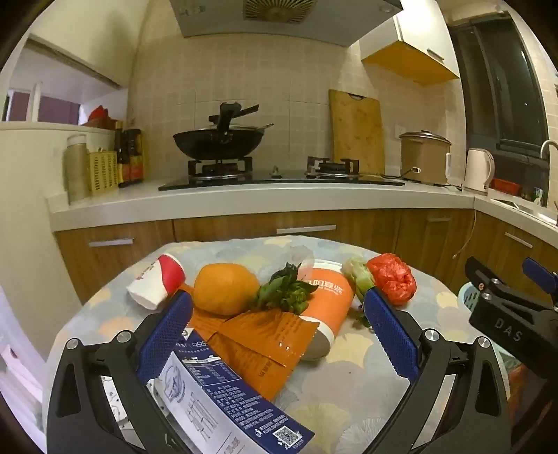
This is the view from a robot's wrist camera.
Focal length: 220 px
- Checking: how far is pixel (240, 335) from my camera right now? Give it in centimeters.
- I'd say 17.0 centimeters.
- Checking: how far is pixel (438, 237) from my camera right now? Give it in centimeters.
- I'd say 61.9 centimeters.
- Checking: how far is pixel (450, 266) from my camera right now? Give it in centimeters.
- I'd say 70.0 centimeters.
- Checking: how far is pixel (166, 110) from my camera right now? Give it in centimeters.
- I'd say 79.4 centimeters.
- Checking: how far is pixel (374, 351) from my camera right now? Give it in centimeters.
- I'd say 18.5 centimeters.
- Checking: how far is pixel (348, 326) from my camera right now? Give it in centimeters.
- I'd say 22.4 centimeters.
